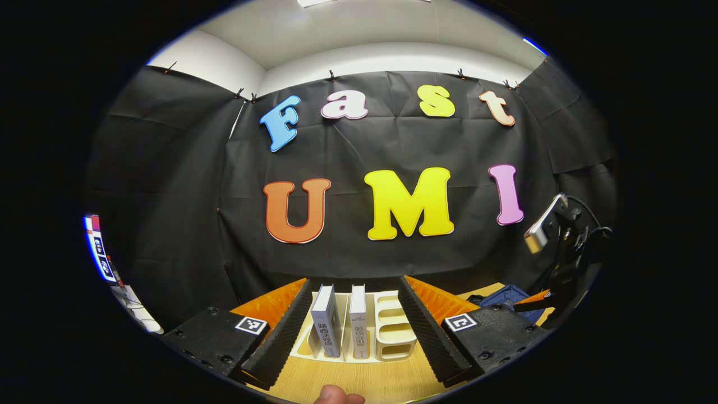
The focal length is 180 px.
1. Is the separation between the rack at (395, 331) and the camera under 59 cm?
yes
2. Find the depth of pixel (344, 224). Reply in plain English.
Approximately 65.8 cm.
3. Estimate how far from the lens pixel (430, 229) is. Reply in plain English.
The camera is 63.2 cm from pixel (430, 229).
4. distance from the rack at (395, 331) to pixel (509, 235)? Reply in plain English.
It comes to 67.6 cm.
